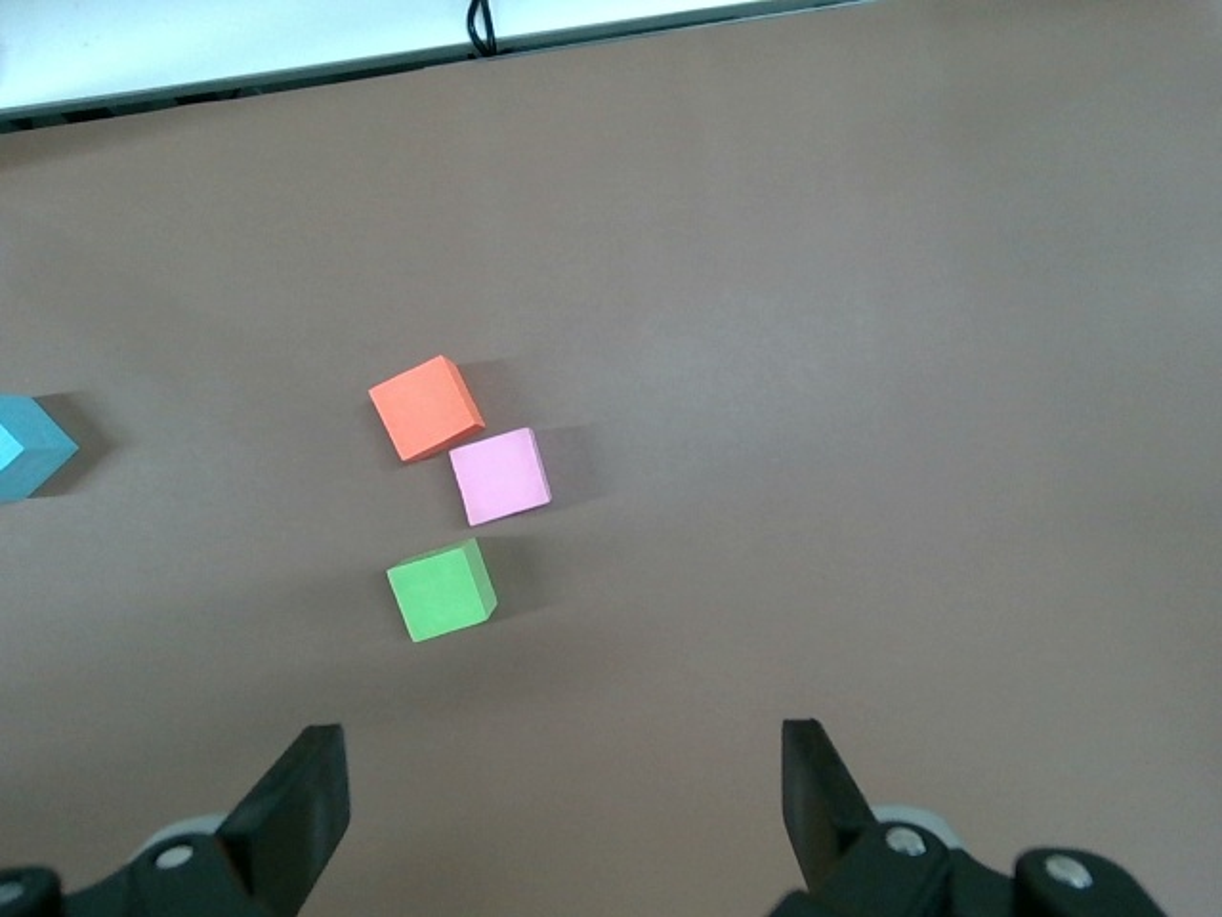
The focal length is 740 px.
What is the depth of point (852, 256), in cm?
61.5
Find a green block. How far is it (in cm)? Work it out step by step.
Position in the image: (443, 587)
Edge pixels: (430, 553), (456, 629)
Apparent span = √((456 − 430)² + (629 − 553)²) = 80 px
Actual span ≈ 6.1 cm
Depth = focal length × actual span ÷ apparent span = 740 × 6.1 ÷ 80 = 56.4 cm
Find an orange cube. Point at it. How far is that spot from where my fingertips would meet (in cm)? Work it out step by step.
Where the fingertips would meet: at (567, 730), depth ≈ 16.4 cm
Orange cube: at (426, 405), depth ≈ 55.6 cm
Forward = object depth − fingertip depth = 55.6 − 16.4 = 39.2 cm
Right of the fingertips ≈ -13.1 cm
Down from the fingertips ≈ -10.2 cm
Straight-line distance = √(forward² + right² + down²) = √(39.2² + (-13.1)² + (-10.2)²) = 42.6 cm
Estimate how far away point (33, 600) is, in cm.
61.1
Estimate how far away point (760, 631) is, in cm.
62.1
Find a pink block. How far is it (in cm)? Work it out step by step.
Position in the image: (499, 469)
Edge pixels: (461, 487), (541, 464)
Apparent span = √((541 − 461)² + (487 − 464)²) = 83 px
Actual span ≈ 6.3 cm
Depth = focal length × actual span ÷ apparent span = 740 × 6.3 ÷ 83 = 56.2 cm
